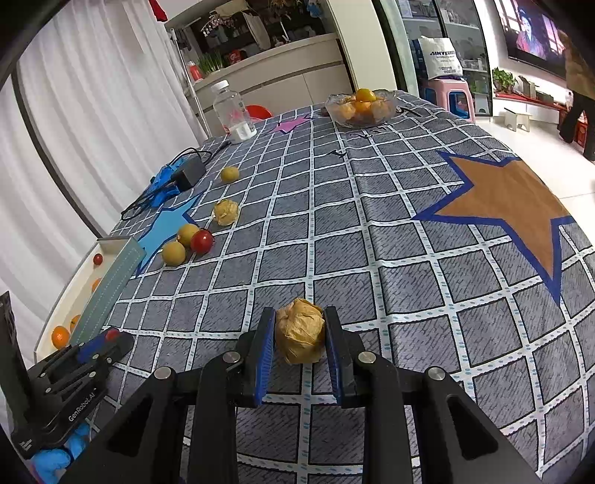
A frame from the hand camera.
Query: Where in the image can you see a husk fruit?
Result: (299,331)
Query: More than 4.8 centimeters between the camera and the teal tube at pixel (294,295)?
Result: No teal tube in this image
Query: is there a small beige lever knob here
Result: No
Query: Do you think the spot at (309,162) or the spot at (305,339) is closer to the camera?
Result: spot at (305,339)
